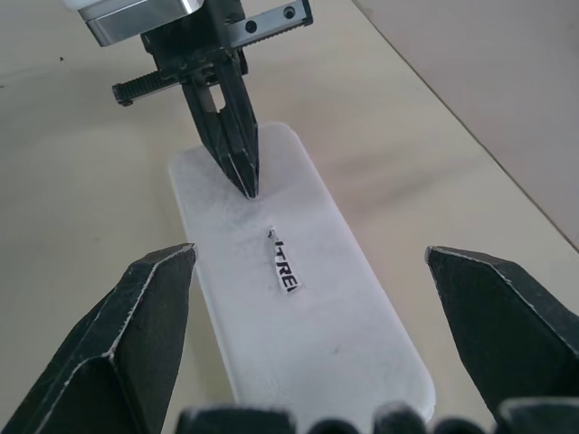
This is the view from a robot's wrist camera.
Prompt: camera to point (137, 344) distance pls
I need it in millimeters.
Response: 64 millimeters from the camera.

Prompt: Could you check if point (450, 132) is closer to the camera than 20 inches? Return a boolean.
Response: true

